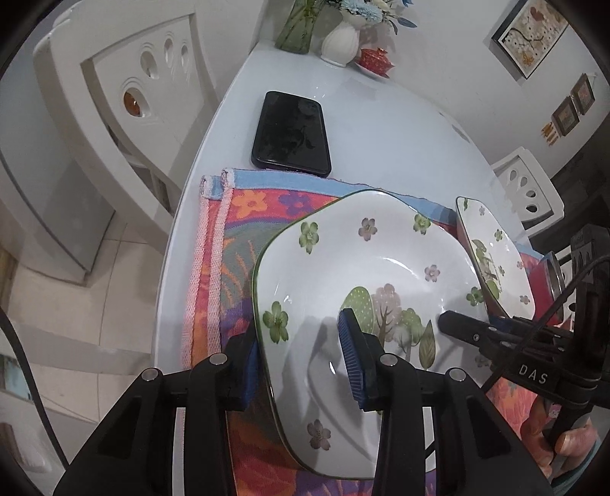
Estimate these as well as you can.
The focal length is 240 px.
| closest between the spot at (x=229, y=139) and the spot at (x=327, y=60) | the spot at (x=229, y=139) |
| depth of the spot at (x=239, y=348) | 9 centimeters |
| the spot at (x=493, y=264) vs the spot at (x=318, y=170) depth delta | 4 centimeters |
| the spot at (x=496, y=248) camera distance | 26 centimeters |
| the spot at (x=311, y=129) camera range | 24 centimeters |
